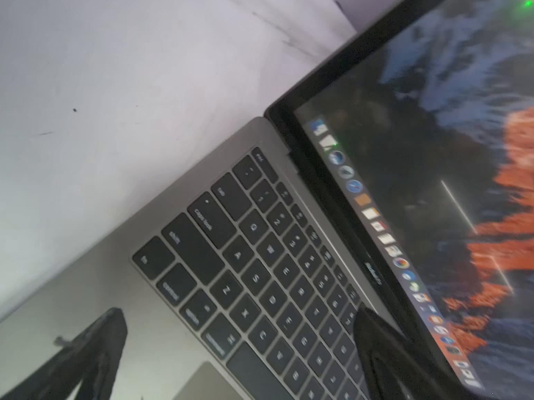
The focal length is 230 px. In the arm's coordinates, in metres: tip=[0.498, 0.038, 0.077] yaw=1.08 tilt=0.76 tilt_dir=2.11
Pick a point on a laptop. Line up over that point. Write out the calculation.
Laptop: pixel (392, 197)
Going straight down, the gripper lands at: (209, 294)
Offset right in the picture ≈ 0.105 m
Offset up in the picture ≈ 0.053 m
Picture right, in the arm's axes = (cos(yaw), sin(yaw)) = (cos(1.08), sin(1.08)) = (0.471, 0.882)
Picture up, in the arm's axes = (-sin(yaw), cos(yaw)) = (-0.882, 0.471)
Move = offset right * picture right + offset up * picture up = 0.105 * (0.471, 0.882) + 0.053 * (-0.882, 0.471) = (0.003, 0.118) m
Target = tip + move = (0.498, 0.038) + (0.003, 0.118) = (0.501, 0.156) m
Length of the move = sqrt(0.003^2 + 0.118^2) = 0.118 m
Lined up already (within 0.02 m)? 0.118 >= 0.02, so no
